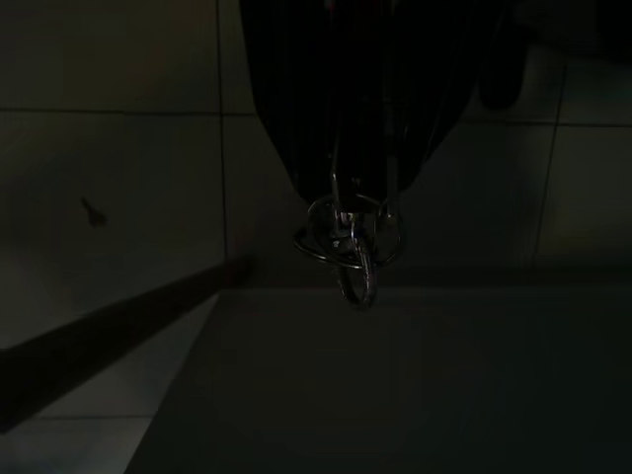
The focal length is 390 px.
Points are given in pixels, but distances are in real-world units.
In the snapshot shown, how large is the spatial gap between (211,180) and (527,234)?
590 mm

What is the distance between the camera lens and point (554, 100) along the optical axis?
66.4 cm

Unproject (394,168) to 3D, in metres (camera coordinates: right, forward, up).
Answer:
(0.016, 0.078, 0.015)

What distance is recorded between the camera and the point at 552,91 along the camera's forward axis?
659 millimetres

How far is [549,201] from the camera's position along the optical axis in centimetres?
71.4

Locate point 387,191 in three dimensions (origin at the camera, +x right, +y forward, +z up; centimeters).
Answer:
(1.5, 8.3, 1.1)

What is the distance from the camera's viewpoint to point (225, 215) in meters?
0.706

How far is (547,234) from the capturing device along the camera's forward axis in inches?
28.73

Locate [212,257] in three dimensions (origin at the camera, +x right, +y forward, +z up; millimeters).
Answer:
(-190, 723, -26)

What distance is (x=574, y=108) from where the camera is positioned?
2.195ft

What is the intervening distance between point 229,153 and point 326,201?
0.630 meters

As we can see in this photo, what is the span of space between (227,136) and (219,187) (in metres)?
0.089

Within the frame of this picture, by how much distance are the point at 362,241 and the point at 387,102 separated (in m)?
0.033

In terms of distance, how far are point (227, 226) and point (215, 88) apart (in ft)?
0.778

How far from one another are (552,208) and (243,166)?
22.47 inches

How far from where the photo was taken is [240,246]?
28.27 inches

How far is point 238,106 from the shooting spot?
2.174 ft

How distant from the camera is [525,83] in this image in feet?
2.142
